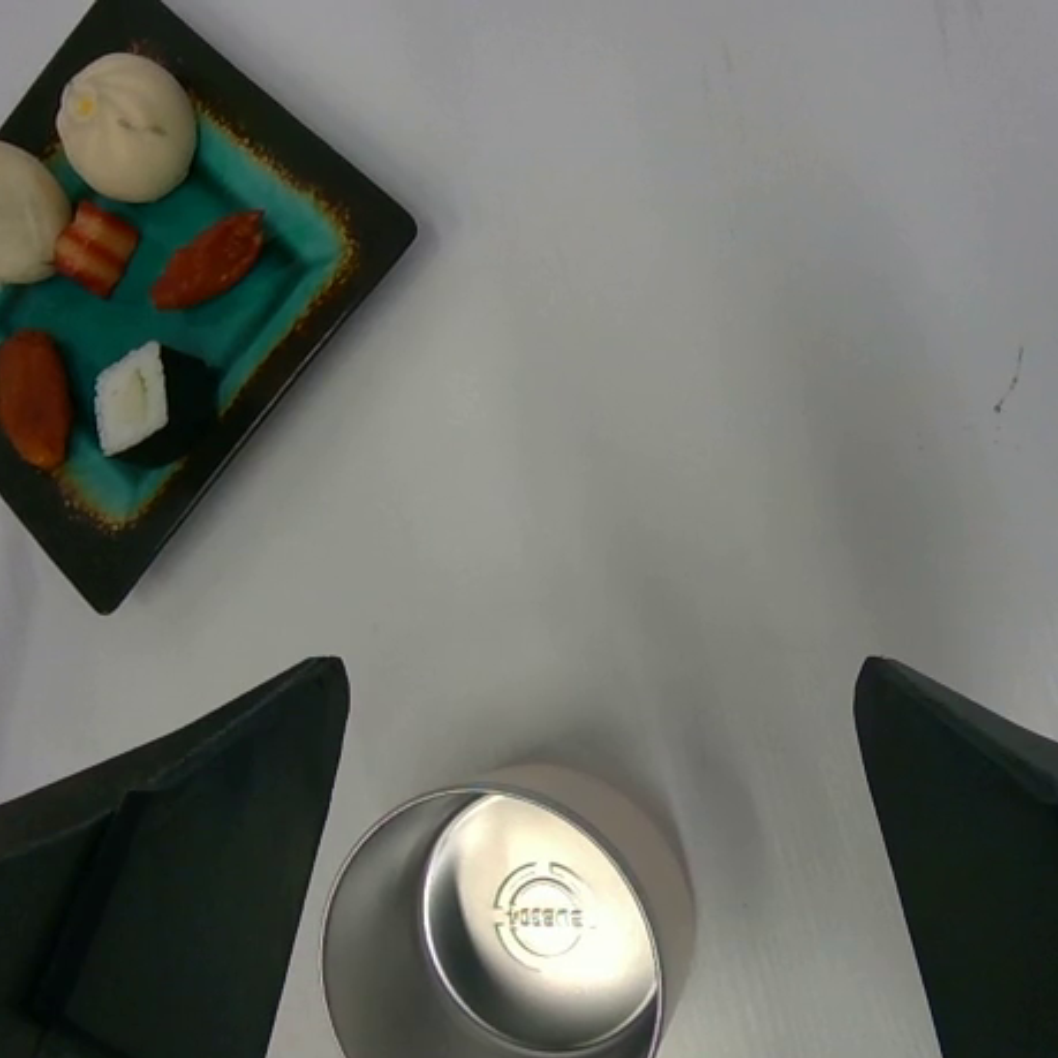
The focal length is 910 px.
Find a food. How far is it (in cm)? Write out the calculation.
Pixel: (125, 121)
Opposite edges: (81, 175), (175, 81)
Span in the image = √((175 − 81)² + (175 − 81)²) = 133 px
Real span ≈ 5.6 cm
Depth = focal length × real span ÷ span in the image = 910 × 5.6 ÷ 133 = 38.3 cm
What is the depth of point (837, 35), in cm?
33.3
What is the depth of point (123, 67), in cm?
36.8
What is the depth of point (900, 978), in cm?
30.6
